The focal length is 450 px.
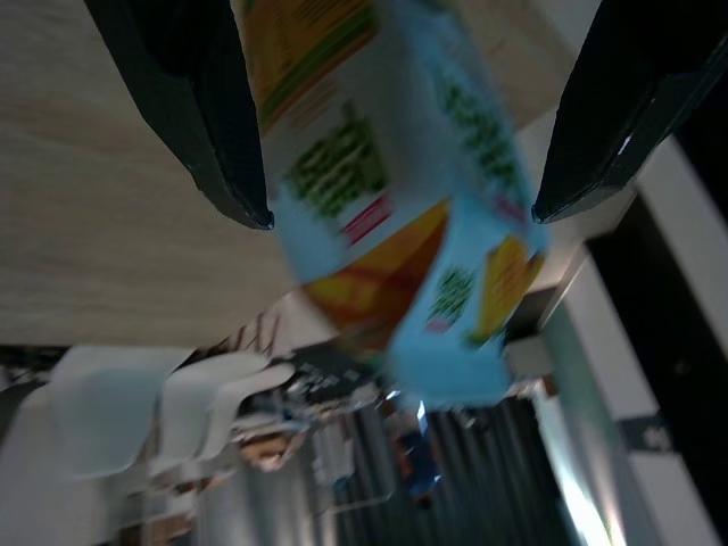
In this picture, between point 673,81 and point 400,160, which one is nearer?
point 673,81

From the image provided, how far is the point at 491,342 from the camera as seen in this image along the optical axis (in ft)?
0.490

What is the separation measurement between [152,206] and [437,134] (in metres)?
0.358

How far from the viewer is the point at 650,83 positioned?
0.220ft

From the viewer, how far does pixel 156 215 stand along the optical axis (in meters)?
0.418

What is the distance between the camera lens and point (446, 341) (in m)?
0.130

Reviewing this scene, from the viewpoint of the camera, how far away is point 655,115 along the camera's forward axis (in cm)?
7.1

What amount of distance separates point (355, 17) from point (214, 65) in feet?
0.263

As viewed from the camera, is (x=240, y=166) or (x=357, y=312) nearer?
(x=240, y=166)

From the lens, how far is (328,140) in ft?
0.425

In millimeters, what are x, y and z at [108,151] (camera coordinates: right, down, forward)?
(-192, -97, 336)

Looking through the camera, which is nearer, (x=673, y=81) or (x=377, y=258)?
(x=673, y=81)

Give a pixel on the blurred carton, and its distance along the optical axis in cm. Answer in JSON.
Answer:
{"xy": [387, 192], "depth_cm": 11.8}

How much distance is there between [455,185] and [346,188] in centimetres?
3.2

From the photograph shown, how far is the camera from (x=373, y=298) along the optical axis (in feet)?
0.399

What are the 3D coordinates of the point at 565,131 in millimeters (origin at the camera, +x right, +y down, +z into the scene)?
(42, -31, 94)

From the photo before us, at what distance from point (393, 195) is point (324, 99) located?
3.9 cm

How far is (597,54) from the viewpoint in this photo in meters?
0.079
